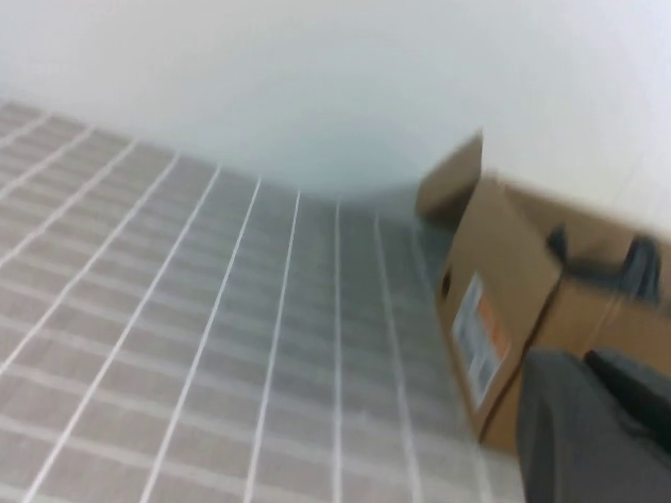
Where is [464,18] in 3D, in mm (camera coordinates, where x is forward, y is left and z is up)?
(701, -137, 249)

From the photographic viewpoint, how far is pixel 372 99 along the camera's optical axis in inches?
29.10

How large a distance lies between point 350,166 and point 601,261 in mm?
307

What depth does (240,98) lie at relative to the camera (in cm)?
73.6

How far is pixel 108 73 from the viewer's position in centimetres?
72.2

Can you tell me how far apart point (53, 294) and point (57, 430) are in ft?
0.43

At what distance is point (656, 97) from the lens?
2.413 ft

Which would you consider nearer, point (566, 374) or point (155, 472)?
point (566, 374)

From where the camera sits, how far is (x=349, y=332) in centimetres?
52.0

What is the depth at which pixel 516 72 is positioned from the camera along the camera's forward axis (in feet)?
2.38

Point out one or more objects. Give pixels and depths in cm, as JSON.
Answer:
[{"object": "label", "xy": [479, 330], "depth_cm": 48.7}, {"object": "box", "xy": [505, 272], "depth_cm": 47.1}]

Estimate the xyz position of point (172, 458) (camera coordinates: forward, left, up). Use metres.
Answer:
(0.340, 0.086, -0.110)

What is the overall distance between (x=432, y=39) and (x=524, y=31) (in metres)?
0.10

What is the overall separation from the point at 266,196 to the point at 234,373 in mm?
353

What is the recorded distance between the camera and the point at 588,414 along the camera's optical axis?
8.4 cm

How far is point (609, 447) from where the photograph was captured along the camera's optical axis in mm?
76

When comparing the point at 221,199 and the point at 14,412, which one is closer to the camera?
the point at 14,412

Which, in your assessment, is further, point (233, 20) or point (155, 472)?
point (233, 20)
